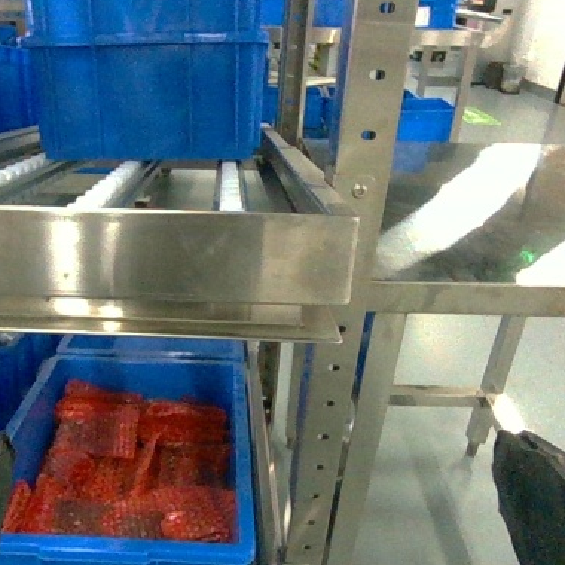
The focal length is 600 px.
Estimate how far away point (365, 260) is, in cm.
58.0
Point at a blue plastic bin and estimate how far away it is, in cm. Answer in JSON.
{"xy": [164, 95], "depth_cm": 84.2}
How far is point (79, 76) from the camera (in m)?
0.842
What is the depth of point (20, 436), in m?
0.867
